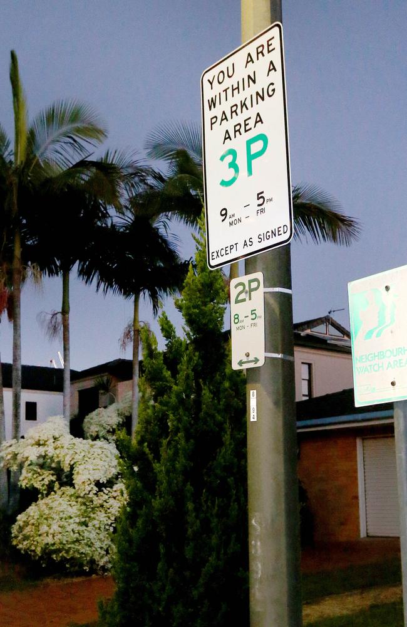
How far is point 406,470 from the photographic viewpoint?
114 inches

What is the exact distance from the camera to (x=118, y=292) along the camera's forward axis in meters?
21.0

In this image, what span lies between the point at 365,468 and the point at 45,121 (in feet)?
38.3

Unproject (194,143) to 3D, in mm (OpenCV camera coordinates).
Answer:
(-224, -4187, 18859)

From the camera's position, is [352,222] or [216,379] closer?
[216,379]

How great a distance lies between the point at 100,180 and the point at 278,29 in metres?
14.6

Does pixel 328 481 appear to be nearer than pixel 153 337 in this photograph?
No

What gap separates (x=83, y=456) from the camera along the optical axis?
15.1m

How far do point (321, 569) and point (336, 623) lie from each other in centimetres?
607

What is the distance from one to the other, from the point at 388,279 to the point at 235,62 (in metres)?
1.52

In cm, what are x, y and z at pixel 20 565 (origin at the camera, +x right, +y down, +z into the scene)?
(-361, 499, 1515)

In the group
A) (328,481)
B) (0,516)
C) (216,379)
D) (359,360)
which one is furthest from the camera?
(328,481)

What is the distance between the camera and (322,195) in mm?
18438

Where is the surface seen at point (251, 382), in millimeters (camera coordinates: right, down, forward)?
(216, 312, 3455)

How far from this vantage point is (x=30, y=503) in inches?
668

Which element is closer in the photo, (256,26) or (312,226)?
(256,26)

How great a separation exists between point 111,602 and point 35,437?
10.4 metres

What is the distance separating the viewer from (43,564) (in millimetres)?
14211

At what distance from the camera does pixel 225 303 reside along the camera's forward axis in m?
6.25

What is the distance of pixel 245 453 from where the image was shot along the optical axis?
5.55 metres

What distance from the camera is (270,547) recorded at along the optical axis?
323cm

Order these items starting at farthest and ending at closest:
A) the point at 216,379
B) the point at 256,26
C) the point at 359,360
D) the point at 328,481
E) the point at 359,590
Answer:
1. the point at 328,481
2. the point at 359,590
3. the point at 216,379
4. the point at 256,26
5. the point at 359,360

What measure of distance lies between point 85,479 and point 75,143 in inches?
313
